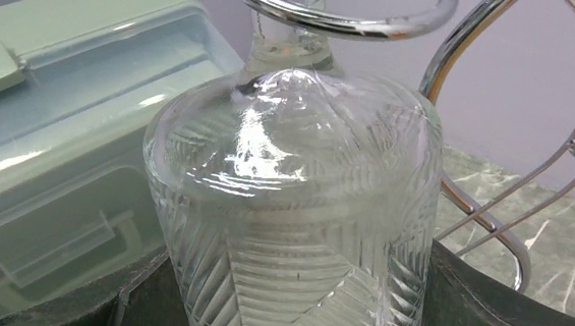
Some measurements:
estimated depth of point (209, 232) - 84 mm.
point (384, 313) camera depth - 95 mm.
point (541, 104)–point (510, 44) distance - 72 mm.
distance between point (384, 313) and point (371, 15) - 521 mm.
